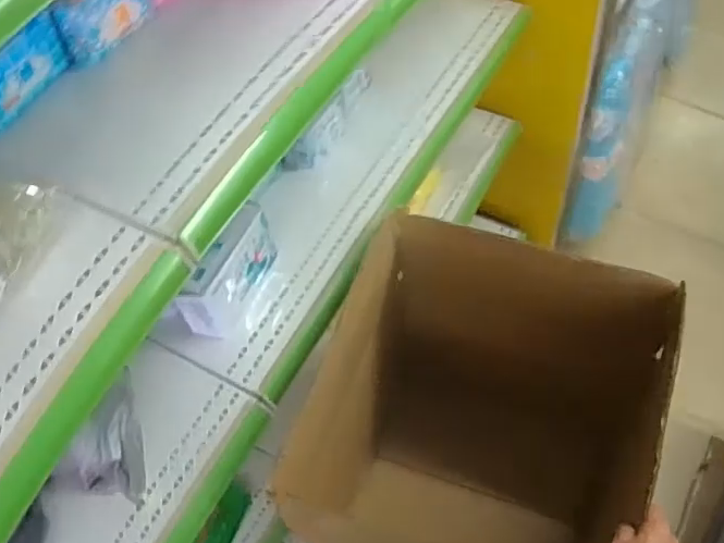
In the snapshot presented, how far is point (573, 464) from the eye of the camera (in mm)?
1242

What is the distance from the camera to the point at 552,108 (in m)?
1.445

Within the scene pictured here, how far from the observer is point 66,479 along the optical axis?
75.7cm

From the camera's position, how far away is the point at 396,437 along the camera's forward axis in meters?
1.414

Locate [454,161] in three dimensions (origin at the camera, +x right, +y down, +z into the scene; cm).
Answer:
(19.6, -23.6, 141.1)

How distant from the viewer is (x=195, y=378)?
0.837m

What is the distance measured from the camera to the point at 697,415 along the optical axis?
5.671ft

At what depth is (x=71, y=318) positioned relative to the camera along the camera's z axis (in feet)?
1.674

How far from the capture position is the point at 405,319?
47.44 inches

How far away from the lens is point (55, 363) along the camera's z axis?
487mm
